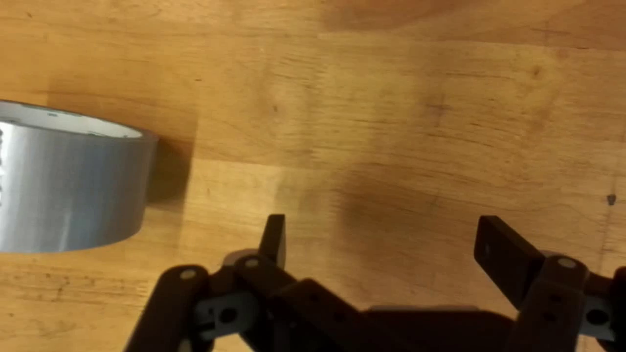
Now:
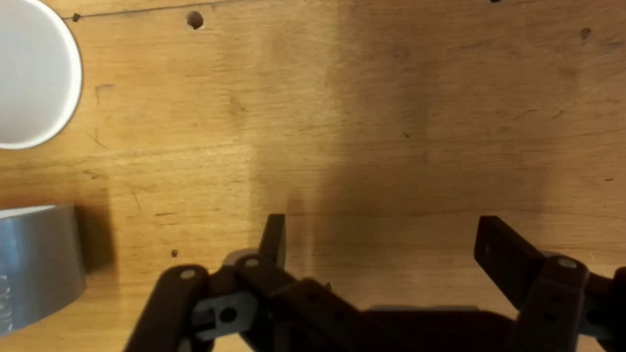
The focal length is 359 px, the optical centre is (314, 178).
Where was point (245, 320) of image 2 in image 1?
on the gripper
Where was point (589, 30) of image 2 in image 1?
out of view
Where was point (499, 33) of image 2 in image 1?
out of view
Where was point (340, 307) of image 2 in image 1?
on the gripper
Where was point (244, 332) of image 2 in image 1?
on the gripper
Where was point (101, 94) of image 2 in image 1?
out of view
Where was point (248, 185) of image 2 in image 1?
out of view
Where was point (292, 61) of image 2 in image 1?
out of view
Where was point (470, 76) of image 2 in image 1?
out of view
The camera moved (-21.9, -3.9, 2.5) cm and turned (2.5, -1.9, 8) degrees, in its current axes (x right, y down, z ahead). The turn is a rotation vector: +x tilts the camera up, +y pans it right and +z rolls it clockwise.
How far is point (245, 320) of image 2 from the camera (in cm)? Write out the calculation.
In image 1: it moves with the camera, so can't triangulate
Depth by eye ≈ 11.6 cm
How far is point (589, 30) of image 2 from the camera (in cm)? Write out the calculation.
In image 1: out of view, so can't triangulate
Depth by eye ≈ 18.1 cm
